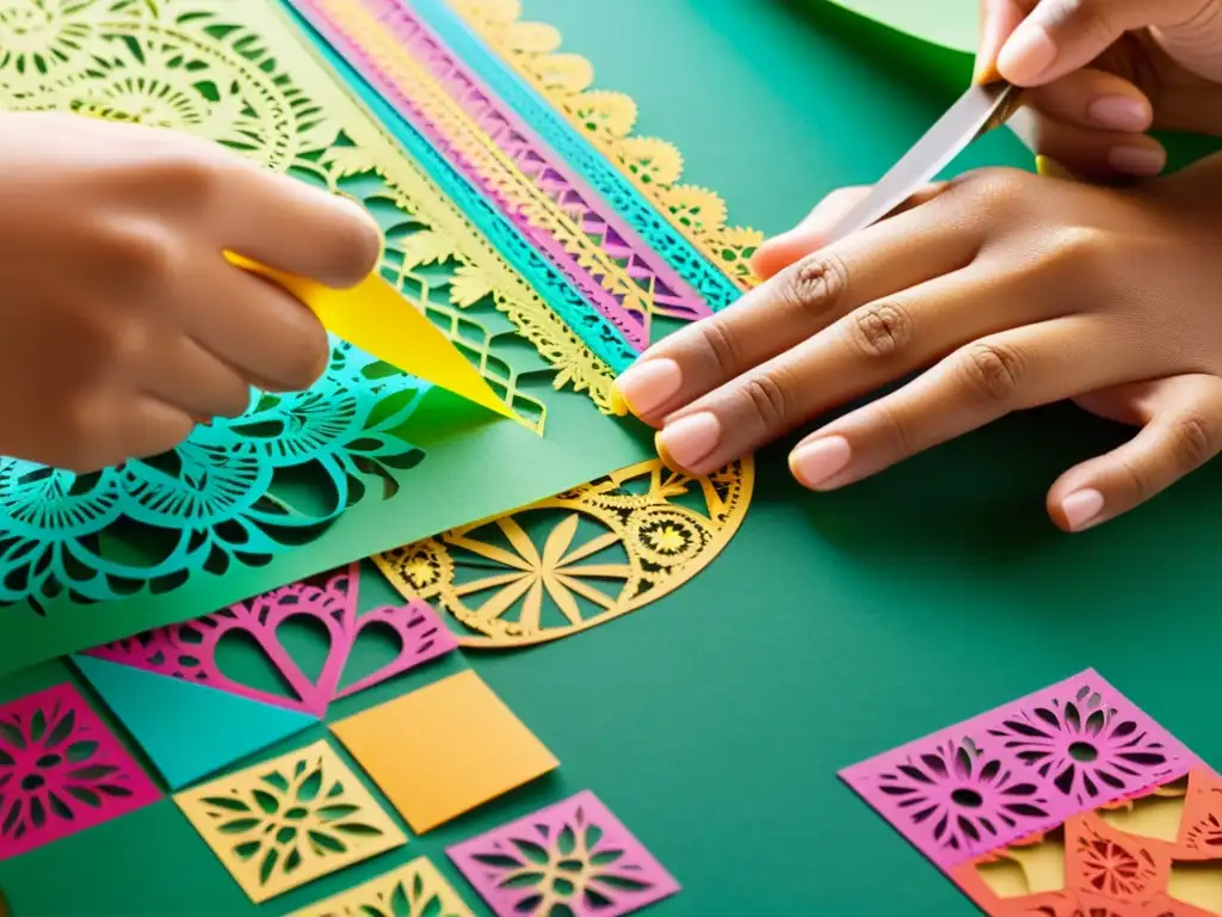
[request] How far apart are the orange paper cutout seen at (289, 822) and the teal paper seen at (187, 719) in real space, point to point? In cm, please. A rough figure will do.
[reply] 4 cm
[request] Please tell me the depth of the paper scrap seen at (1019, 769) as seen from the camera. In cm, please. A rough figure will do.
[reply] 55 cm
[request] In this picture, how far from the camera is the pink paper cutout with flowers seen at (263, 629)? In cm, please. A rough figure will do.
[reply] 56 cm
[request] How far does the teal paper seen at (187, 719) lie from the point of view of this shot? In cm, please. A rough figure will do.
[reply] 53 cm
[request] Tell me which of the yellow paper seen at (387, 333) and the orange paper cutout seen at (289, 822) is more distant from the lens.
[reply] The yellow paper
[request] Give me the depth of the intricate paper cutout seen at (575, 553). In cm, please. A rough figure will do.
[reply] 59 cm
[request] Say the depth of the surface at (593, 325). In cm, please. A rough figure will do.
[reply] 66 cm
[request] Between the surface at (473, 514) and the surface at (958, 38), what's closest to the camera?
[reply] The surface at (473, 514)
